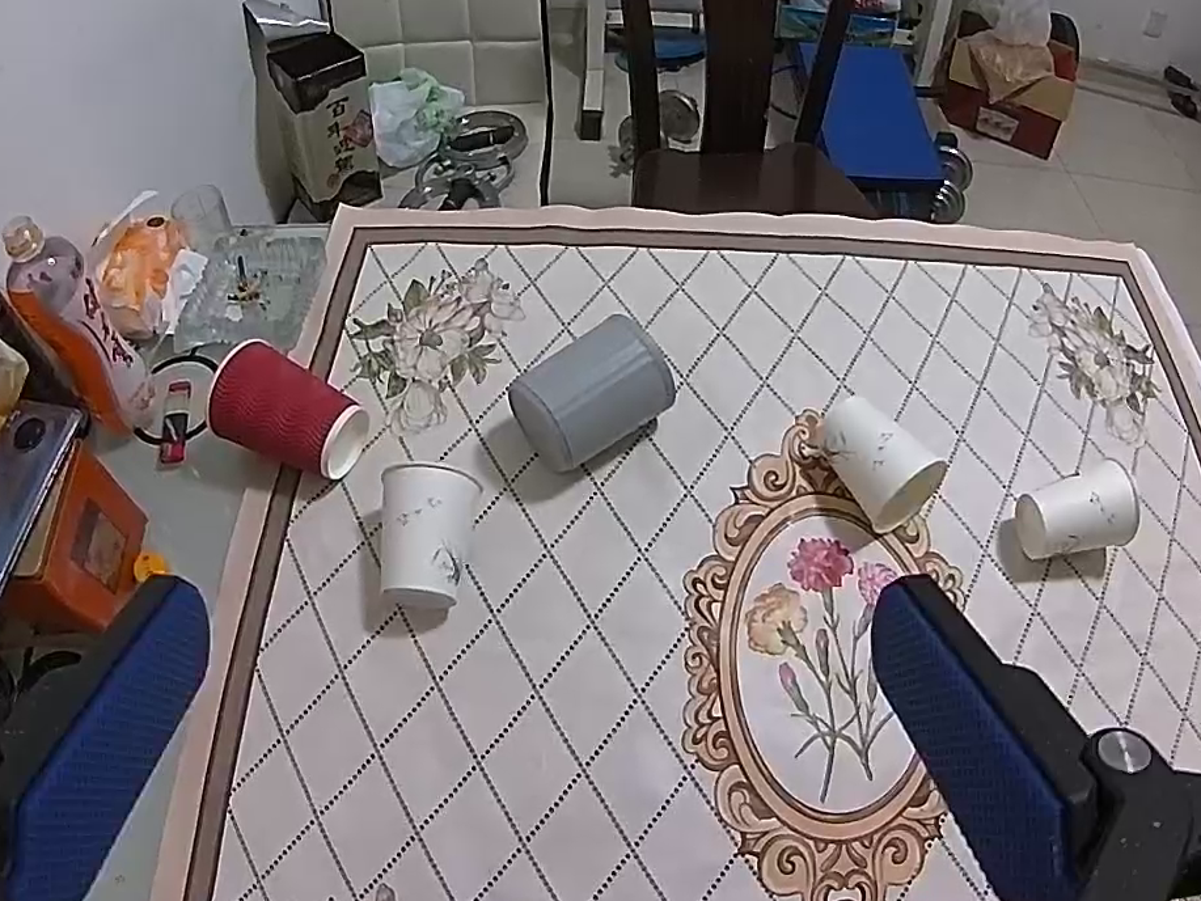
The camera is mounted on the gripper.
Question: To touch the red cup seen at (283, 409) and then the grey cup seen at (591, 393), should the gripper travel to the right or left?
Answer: right

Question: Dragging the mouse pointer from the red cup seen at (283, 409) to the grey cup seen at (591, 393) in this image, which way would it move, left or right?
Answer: right

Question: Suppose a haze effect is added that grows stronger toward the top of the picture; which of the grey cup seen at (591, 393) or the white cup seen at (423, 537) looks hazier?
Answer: the grey cup

